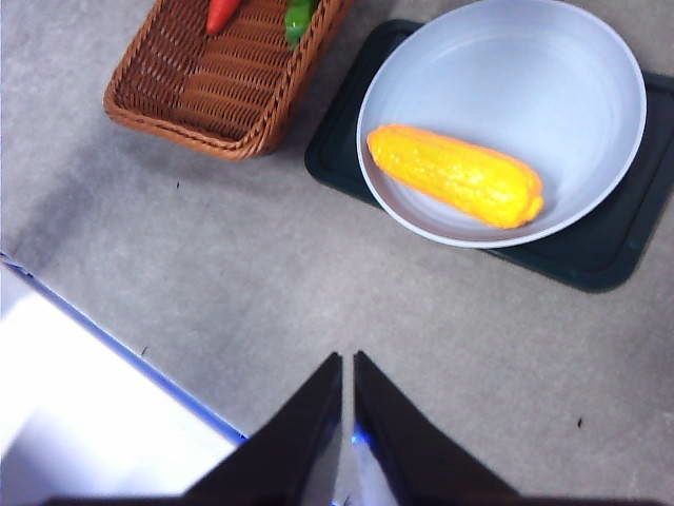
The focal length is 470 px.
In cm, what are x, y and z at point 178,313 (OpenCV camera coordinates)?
(-14.6, 5.4, 41.7)

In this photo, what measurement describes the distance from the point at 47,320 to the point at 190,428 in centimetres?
20.0

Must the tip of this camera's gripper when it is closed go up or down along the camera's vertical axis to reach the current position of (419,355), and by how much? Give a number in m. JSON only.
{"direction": "down", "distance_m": 0.045}

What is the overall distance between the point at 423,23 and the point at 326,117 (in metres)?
0.12

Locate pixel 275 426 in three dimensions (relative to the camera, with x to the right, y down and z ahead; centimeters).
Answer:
(-1.2, 3.0, 8.3)

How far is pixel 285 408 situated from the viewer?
8.9 centimetres

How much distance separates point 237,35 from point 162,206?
0.19m

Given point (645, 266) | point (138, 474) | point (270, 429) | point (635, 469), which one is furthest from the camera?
point (138, 474)

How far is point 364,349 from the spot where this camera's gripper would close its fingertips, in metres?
0.23

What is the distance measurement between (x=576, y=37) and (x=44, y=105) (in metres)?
0.57

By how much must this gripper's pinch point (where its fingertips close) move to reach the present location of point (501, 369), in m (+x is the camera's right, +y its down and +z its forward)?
(0.104, 0.049, 0.195)

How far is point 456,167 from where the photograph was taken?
1.048ft

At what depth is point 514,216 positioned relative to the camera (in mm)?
307

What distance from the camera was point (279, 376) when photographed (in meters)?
0.37

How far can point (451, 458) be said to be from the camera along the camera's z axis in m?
0.07

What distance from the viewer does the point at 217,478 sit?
69mm

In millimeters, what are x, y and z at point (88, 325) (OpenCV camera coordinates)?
(-240, 69, 446)

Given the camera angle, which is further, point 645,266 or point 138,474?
point 138,474

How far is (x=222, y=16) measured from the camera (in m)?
0.47

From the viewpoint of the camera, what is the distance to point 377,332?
353 millimetres

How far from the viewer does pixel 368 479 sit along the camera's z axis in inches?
3.70

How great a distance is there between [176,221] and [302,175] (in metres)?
0.13

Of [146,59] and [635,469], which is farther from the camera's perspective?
[146,59]

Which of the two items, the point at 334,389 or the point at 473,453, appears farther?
the point at 473,453

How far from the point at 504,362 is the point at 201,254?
0.885ft

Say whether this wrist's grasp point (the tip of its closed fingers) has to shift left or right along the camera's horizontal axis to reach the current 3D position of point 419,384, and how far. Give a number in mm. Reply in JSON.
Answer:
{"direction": "right", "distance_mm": 51}

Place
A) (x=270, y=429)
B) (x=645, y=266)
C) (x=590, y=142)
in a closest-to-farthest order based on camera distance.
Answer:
(x=270, y=429) → (x=645, y=266) → (x=590, y=142)
